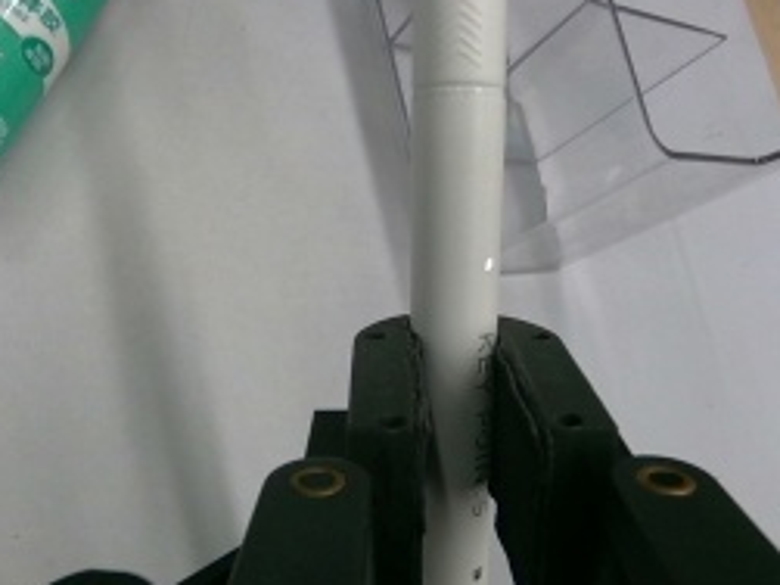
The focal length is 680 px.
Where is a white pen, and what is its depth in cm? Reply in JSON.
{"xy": [452, 191], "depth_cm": 8.7}
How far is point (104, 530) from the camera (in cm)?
15.1
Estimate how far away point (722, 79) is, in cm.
19.5
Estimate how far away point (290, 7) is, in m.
0.217
